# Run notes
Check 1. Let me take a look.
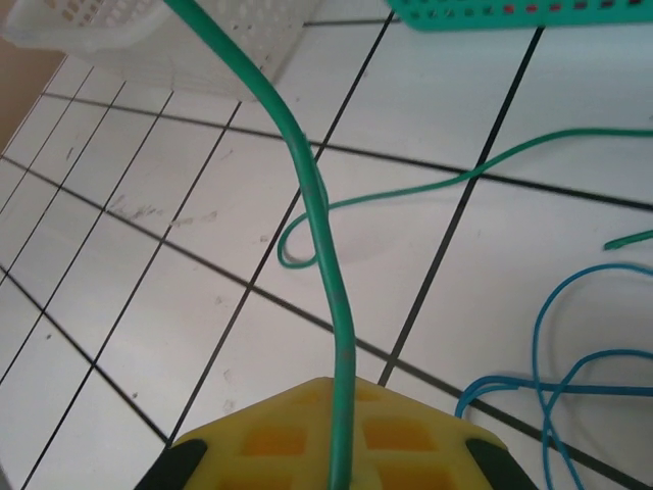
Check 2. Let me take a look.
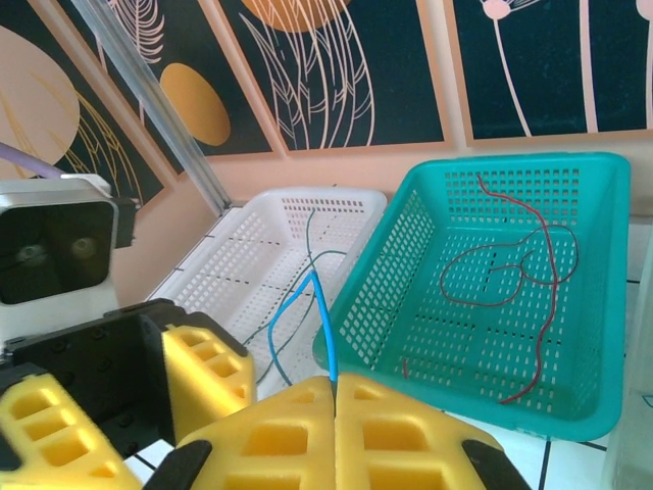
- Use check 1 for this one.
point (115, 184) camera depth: 36.2 centimeters
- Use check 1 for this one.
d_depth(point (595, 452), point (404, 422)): 7.0 centimeters
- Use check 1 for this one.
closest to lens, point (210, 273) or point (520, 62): point (520, 62)
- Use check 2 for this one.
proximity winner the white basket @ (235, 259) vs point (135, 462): point (135, 462)
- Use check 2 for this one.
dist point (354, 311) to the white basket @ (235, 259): 28.5 centimeters
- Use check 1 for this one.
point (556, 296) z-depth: 16.4 centimeters
